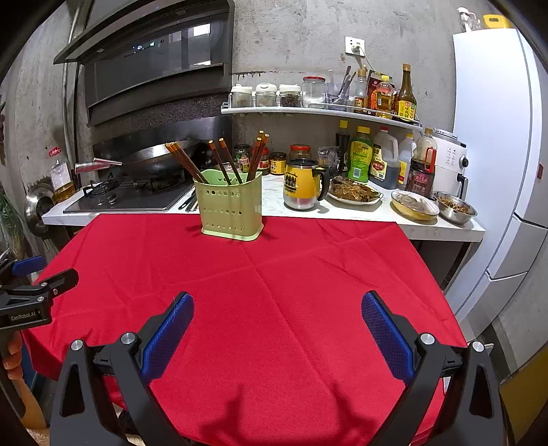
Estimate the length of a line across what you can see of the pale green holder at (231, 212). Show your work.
Actual size ≈ 13.9 cm
Opposite edges: (198, 205), (261, 203)
Size in pixels = √((261 − 198)² + (205 − 203)²) = 63 px
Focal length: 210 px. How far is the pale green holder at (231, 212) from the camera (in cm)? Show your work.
Distance from the camera = focal length × actual size ÷ size in pixels = 210 × 13.9 ÷ 63 = 46.3 cm
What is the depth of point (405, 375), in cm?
5.5
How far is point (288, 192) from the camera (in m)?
0.568
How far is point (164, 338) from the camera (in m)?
0.074
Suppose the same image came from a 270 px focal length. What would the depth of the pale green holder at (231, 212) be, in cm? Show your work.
Distance from the camera = focal length × actual size ÷ size in pixels = 270 × 13.9 ÷ 63 = 59.6 cm
